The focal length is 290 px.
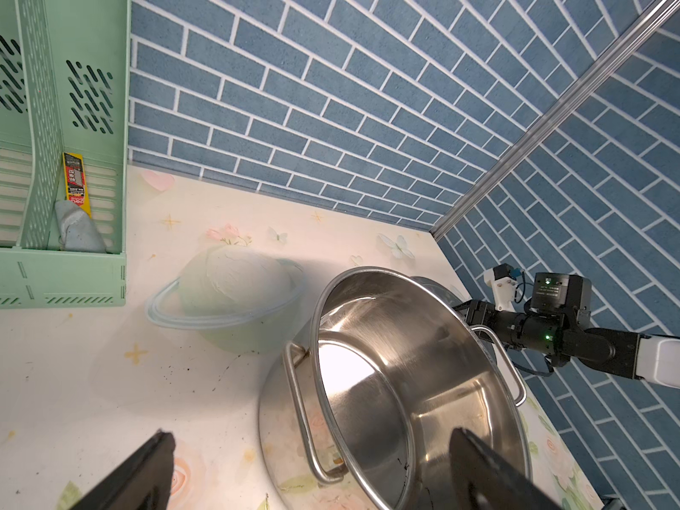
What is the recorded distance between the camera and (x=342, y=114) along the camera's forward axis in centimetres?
58.6

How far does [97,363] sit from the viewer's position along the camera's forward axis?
281 millimetres

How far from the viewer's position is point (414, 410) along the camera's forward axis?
0.427 metres

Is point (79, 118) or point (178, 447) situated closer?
point (178, 447)

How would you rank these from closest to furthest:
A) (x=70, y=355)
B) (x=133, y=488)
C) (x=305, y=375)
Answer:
(x=133, y=488) < (x=305, y=375) < (x=70, y=355)

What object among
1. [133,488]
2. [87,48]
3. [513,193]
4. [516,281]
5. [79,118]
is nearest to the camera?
[133,488]

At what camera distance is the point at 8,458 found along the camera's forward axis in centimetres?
20.6

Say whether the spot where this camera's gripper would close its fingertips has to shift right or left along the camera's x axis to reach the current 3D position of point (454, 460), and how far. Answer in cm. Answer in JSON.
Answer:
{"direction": "right", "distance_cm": 4.4}

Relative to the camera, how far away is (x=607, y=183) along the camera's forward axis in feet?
2.308

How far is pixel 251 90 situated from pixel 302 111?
100 mm

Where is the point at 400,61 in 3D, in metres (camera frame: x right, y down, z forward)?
(0.105, -0.326, 0.555)

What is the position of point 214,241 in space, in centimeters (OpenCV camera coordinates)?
(-21.5, -2.0, 46.7)

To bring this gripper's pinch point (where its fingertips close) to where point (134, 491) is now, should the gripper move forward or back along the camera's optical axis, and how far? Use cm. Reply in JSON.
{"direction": "back", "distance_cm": 2.9}

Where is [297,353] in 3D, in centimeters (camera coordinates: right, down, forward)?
(-3.9, 8.1, 24.3)

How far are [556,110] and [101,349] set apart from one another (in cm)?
101.0

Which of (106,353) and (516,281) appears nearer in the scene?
(106,353)

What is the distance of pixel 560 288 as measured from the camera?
1.614 ft

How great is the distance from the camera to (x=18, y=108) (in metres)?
0.350

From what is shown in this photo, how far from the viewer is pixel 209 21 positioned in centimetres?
40.8

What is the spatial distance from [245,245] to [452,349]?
1.200 feet

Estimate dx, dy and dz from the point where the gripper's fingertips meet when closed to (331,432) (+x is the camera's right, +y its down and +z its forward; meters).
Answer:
(0.003, 0.065, 0.109)

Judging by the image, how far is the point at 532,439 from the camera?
1.991ft

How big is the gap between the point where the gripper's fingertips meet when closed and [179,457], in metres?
0.279

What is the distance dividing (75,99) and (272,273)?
0.357 m

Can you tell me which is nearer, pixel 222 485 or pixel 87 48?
pixel 222 485

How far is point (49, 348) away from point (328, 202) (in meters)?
0.597

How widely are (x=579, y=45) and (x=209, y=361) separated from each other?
907 mm
